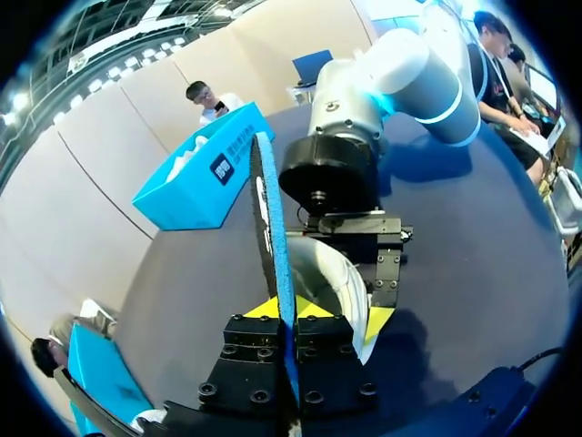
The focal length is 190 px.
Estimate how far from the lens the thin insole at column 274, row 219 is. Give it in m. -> 0.095 m
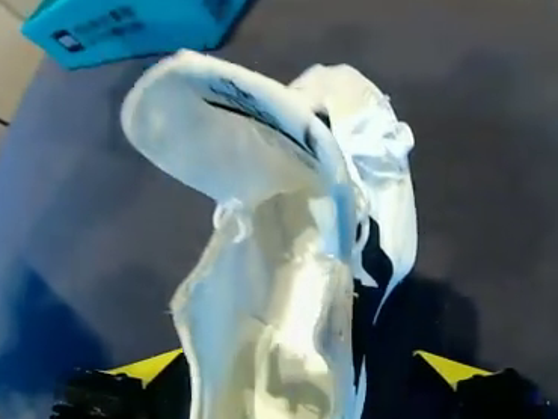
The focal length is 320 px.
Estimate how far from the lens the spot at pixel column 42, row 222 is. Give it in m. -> 0.350 m
